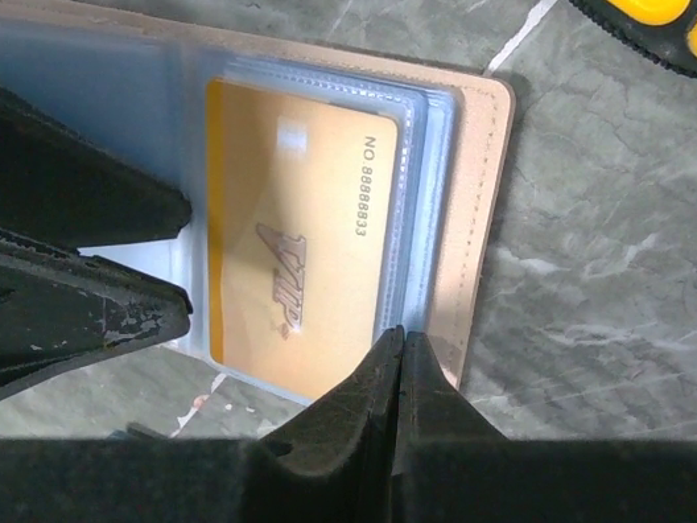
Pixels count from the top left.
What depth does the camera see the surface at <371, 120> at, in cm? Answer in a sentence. That's 13.5 centimetres.
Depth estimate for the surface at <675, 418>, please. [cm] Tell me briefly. About 13.6 centimetres.
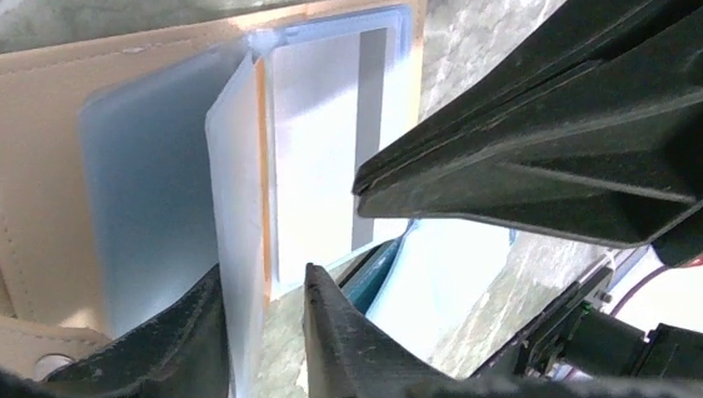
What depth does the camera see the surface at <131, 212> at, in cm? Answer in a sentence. That's 14.0 centimetres.
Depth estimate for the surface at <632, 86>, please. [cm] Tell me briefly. About 11.3 centimetres.
